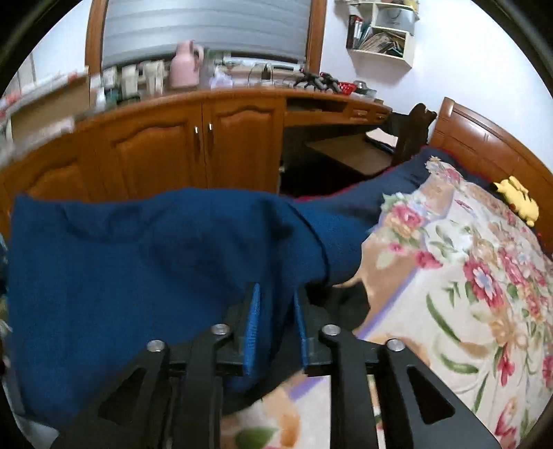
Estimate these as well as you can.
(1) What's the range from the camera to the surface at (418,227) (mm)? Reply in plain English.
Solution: Somewhere near 406 mm.
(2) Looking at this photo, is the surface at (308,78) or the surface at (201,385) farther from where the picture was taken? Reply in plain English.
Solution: My answer is the surface at (308,78).
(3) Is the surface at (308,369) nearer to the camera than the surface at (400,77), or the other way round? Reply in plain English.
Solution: The surface at (308,369) is closer.
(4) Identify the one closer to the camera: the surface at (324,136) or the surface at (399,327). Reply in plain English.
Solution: The surface at (399,327) is closest.
